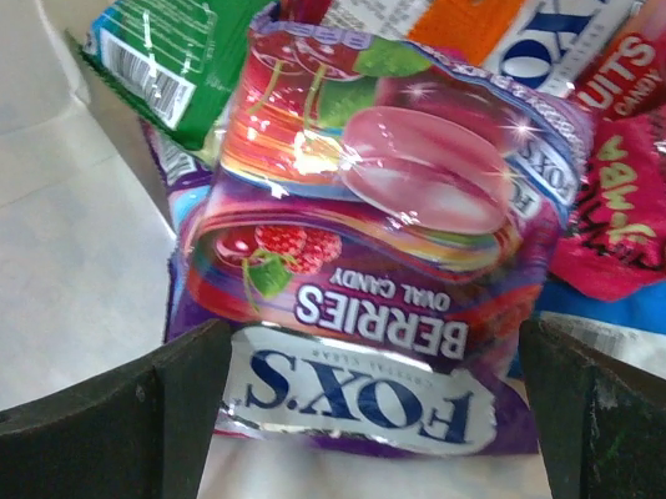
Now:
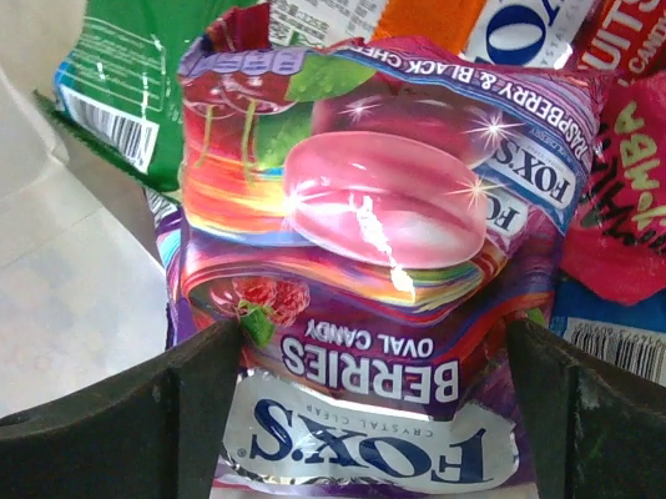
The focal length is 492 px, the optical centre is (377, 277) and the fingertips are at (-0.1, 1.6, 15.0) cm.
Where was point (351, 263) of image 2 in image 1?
[391, 221]
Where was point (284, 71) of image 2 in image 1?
[354, 46]
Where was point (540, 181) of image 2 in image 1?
[551, 179]
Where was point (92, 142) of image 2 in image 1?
[121, 90]
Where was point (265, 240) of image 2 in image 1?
[306, 191]
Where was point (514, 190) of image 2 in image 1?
[531, 182]
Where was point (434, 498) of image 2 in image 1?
[414, 457]
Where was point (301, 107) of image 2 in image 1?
[366, 80]
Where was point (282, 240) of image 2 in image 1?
[325, 193]
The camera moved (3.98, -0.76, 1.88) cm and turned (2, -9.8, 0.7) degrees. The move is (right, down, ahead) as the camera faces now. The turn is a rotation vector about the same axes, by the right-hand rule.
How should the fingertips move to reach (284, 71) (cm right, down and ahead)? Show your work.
Match in image 1: (354, 46)
Lens distortion: small
Corrected for the turn = (354, 46) rotated by (-2, 9.8, -0.7) degrees = (435, 65)
Shift in x = 435 - 284 = 151 px
Pixels from centre = 435 - 377 = 58 px
Depth = (focal length * move right - pixels from centre * move ahead) / shift = (492 * 3.98 - 58 * 1.88) / 151 = (1958.16 - 109.04) / 151 = 1849.12 / 151 = 12.2 cm
Right of the camera = (x - centre x) * depth / focal length = (284 - 377) * 12.2 / 492 = -2.3 cm
Down from the camera = (y - centre y) * depth / focal length = (71 - 277) * 12.2 / 492 = -5.1 cm
From the fingertips = (right, down, depth) - fingertips = (-2.3, -5.1, 12.2) - (-0.1, 1.6, 15.0) = (-2.2, -6.7, -2.8) cm
Between the fingers? no
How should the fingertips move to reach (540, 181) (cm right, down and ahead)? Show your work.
Match in image 1: (551, 179)
Lens distortion: small
Corrected for the turn = (551, 179) rotated by (-2, 9.8, -0.7) degrees = (650, 187)
Shift in x = 650 - 540 = 110 px
Pixels from centre = 650 - 377 = 273 px
Depth = (focal length * move right - pixels from centre * move ahead) / shift = (492 * 3.98 - 273 * 1.88) / 110 = (1958.16 - 513.24) / 110 = 1444.92 / 110 = 13.1 cm
Right of the camera = (x - centre x) * depth / focal length = (540 - 377) * 13.1 / 492 = 4.3 cm
Down from the camera = (y - centre y) * depth / focal length = (181 - 277) * 13.1 / 492 = -2.6 cm
From the fingertips = (right, down, depth) - fingertips = (4.3, -2.6, 13.1) - (-0.1, 1.6, 15.0) = (4.4, -4.2, -1.9) cm
Between the fingers? no
